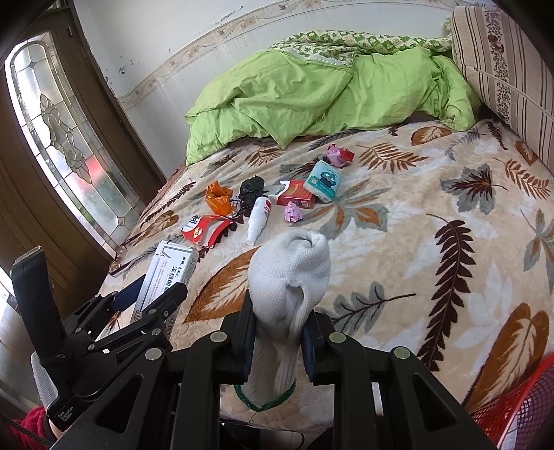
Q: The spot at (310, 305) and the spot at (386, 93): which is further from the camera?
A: the spot at (386, 93)
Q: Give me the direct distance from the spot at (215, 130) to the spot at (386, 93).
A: 57.4 cm
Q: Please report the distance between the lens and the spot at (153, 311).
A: 14.0 cm
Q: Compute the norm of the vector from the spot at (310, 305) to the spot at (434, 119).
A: 73.5 cm
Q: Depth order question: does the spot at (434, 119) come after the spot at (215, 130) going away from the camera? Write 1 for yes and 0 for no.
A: 0
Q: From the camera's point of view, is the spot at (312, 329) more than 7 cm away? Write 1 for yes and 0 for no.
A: 1
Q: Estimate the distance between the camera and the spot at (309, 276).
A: 9.7 cm
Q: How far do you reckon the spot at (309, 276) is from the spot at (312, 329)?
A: 2.4 cm
